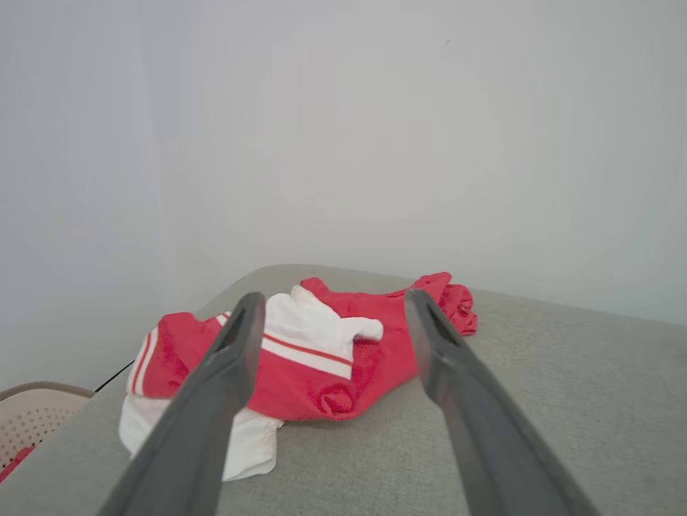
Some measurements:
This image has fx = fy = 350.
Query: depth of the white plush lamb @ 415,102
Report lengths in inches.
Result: The camera can't see the white plush lamb from here.
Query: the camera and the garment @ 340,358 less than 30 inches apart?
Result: yes
